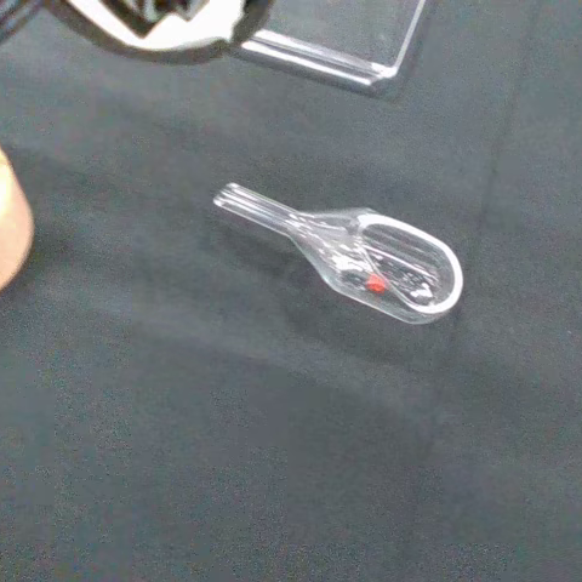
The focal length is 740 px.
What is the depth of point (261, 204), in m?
0.306
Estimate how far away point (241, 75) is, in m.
0.358
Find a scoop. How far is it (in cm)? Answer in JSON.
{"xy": [377, 260], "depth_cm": 29.5}
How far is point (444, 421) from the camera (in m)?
0.277
